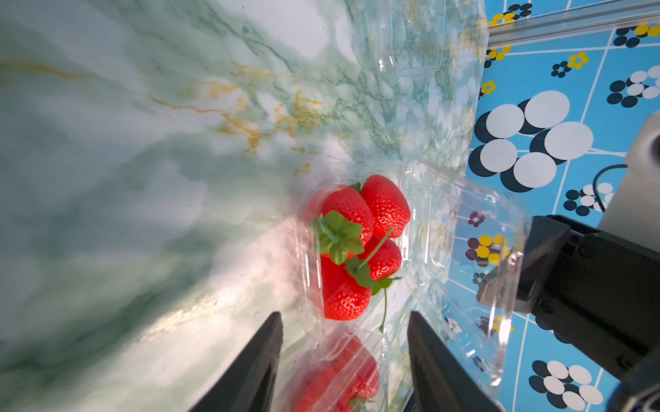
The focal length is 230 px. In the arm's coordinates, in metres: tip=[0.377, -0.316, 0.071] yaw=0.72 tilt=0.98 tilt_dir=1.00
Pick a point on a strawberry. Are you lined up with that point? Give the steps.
Strawberry: at (383, 198)
Where the gripper would land if lowered straight down: (261, 280)
Offset right in the image ~ 0.077 m
Offset up in the image ~ 0.032 m
Image right, in the arm's axes = (cos(yaw), sin(yaw)) = (cos(0.72), sin(0.72)) = (0.752, 0.659)
Image up, in the arm's axes = (-sin(yaw), cos(yaw)) = (-0.659, 0.752)
Move = offset right * image right + offset up * image up = 0.077 * (0.752, 0.659) + 0.032 * (-0.659, 0.752) = (0.037, 0.075) m
Target = tip + move = (0.377, -0.316) + (0.037, 0.075) = (0.414, -0.241) m
Length of the move = sqrt(0.037**2 + 0.075**2) = 0.084 m
Lined up (within 0.02 m)? 0.084 >= 0.02, so no
